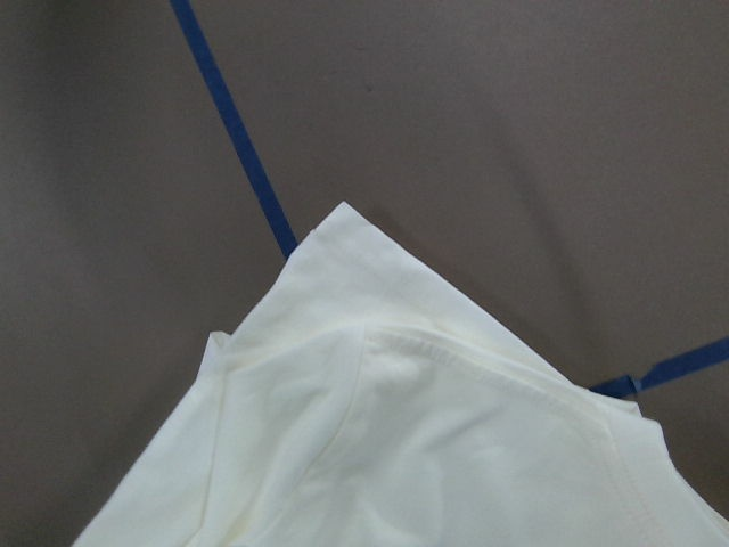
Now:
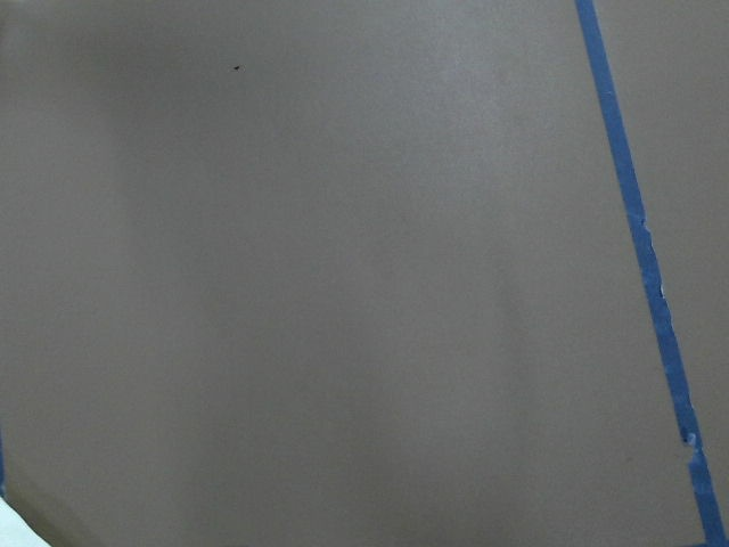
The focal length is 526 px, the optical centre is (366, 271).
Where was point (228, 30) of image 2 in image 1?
out of view
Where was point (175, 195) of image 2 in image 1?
out of view
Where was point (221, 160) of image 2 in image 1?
out of view
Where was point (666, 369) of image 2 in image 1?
out of view
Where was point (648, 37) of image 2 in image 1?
out of view
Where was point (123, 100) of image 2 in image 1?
out of view
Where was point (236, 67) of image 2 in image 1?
out of view
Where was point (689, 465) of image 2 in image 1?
out of view
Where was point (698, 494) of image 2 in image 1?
out of view
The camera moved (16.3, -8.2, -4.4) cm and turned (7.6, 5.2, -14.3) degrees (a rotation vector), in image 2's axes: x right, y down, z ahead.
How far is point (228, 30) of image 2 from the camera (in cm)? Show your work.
Same point in image 1: out of view, so can't triangulate
Depth by eye ≈ 34.0 cm
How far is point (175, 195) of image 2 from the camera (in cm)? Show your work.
Same point in image 1: out of view, so can't triangulate
Depth by eye ≈ 32.9 cm
